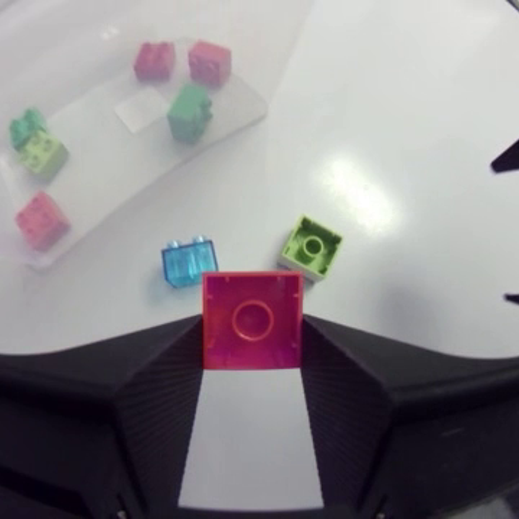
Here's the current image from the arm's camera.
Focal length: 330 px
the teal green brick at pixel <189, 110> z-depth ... 181 millimeters
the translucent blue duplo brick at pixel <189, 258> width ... 32 millimeters
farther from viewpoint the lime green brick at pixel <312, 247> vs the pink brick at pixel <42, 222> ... the lime green brick
